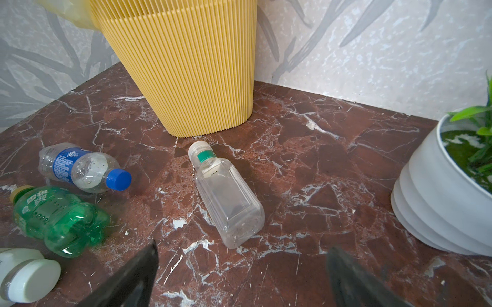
With the green bottle as the fixed target, is the yellow ribbed bin near (182,44) moved down or up in the image?
Down
Answer right or left: which side of the white flower pot near (441,205) is the gripper on in the image?
Left
gripper needs to line up with the yellow ribbed bin near (182,44) — move left or right?
Left
Is the green bottle right or left of the gripper's fingertips from this viewpoint?
Left
Hey, if I nudge the gripper 7.8 centimetres forward, are the fingertips going to end up past the yellow ribbed bin near (182,44)? (Y/N)
N
